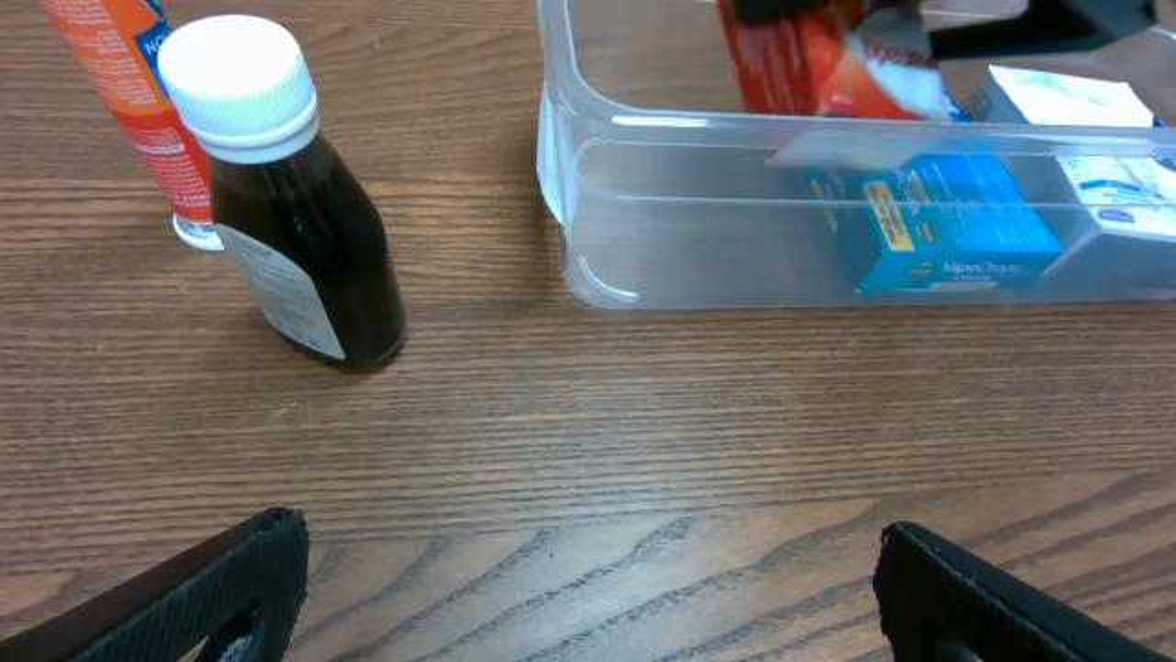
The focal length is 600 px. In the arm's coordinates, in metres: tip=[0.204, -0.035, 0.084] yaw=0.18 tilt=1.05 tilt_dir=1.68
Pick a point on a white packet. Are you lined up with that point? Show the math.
White packet: at (1066, 100)
Going straight down, the gripper lands at: (548, 630)
Offset right in the image ≈ 0.232 m
Offset up in the image ≈ 0.222 m
Image right, in the arm's axes = (cos(yaw), sin(yaw)) = (cos(0.18), sin(0.18)) = (0.984, 0.179)
Image up, in the arm's axes = (-sin(yaw), cos(yaw)) = (-0.179, 0.984)
Move = offset right × image right + offset up × image up = 0.232 × (0.984, 0.179) + 0.222 × (-0.179, 0.984) = (0.189, 0.260) m
Goal = tip + move = (0.204, -0.035) + (0.189, 0.260) = (0.393, 0.225) m
Distance to move = √(0.189² + 0.260²) = 0.321 m
Lined up (within 0.02 m)? 0.321 ≥ 0.02, so no
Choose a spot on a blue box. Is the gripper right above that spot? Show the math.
Blue box: at (947, 212)
Going straight down, the gripper lands at: (548, 630)
Offset right in the image ≈ 0.137 m
Offset up in the image ≈ 0.134 m
Image right, in the arm's axes = (cos(yaw), sin(yaw)) = (cos(0.18), sin(0.18)) = (0.984, 0.179)
Image up, in the arm's axes = (-sin(yaw), cos(yaw)) = (-0.179, 0.984)
Move = offset right × image right + offset up × image up = 0.137 × (0.984, 0.179) + 0.134 × (-0.179, 0.984) = (0.111, 0.156) m
Goal = tip + move = (0.204, -0.035) + (0.111, 0.156) = (0.315, 0.121) m
Distance to move = √(0.111² + 0.156²) = 0.191 m
Lined up (within 0.02 m)? 0.191 ≥ 0.02, so no
